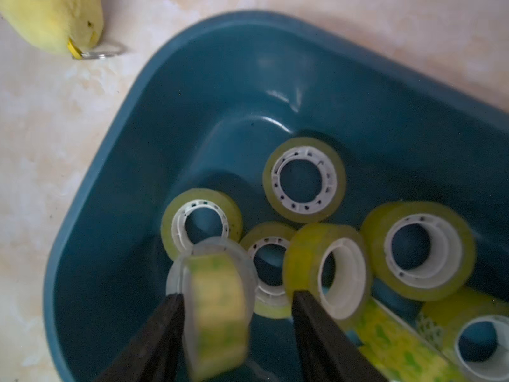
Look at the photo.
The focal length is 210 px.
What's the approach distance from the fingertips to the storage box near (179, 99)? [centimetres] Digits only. 5.5
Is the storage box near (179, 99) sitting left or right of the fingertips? left
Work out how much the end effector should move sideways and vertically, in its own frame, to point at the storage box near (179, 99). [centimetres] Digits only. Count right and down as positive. (-2.9, -7.7)
